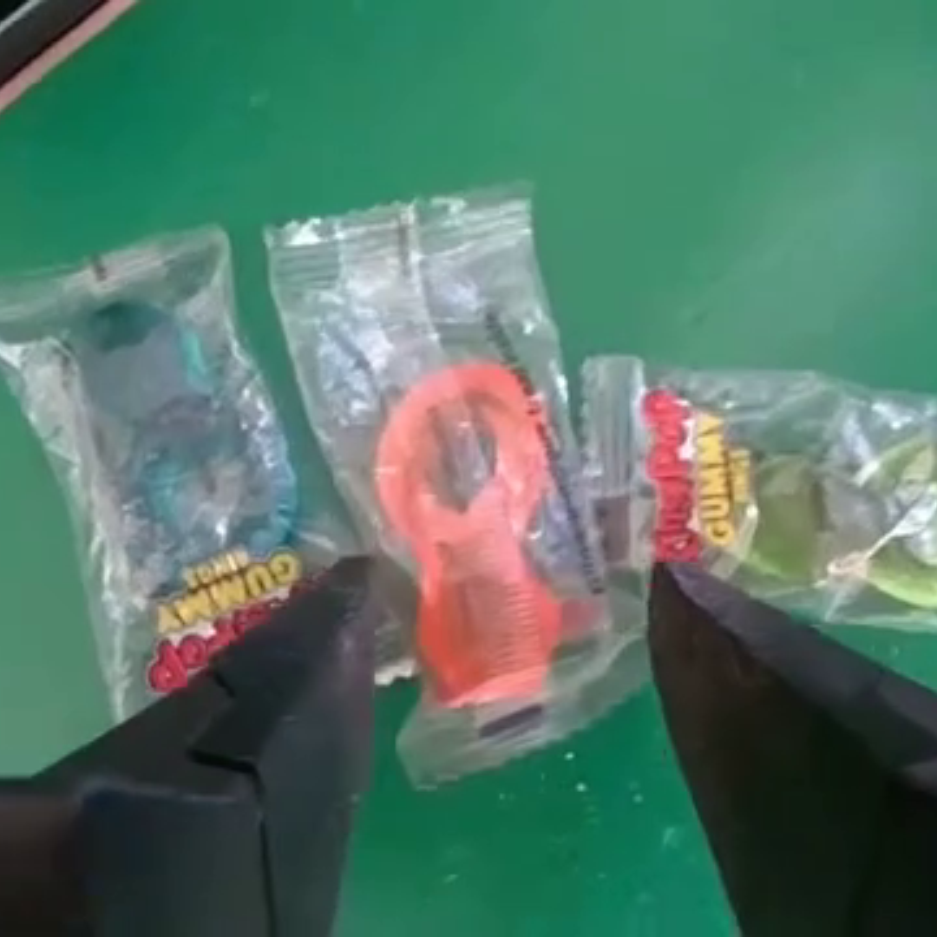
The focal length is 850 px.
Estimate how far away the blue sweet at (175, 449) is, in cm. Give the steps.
Physical size ≈ 3.2 cm
Endpoints: (64, 491), (276, 412)
Size in pixels = √((276 − 64)² + (491 − 412)²) = 226 px
Depth = focal length × physical size ÷ size in pixels = 850 × 3.2 ÷ 226 = 12.0 cm
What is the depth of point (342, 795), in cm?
8.6
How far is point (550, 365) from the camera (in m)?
0.123
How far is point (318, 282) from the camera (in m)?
0.127
